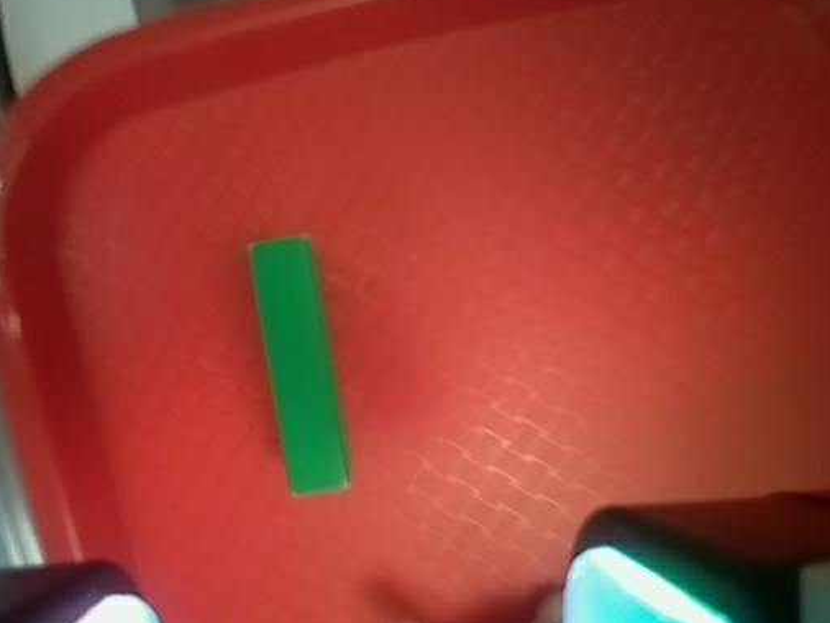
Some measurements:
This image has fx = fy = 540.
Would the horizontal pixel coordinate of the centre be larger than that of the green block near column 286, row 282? Yes.
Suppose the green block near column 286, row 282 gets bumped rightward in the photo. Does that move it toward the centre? Yes.
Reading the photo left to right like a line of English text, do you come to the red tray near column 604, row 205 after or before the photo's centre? After.
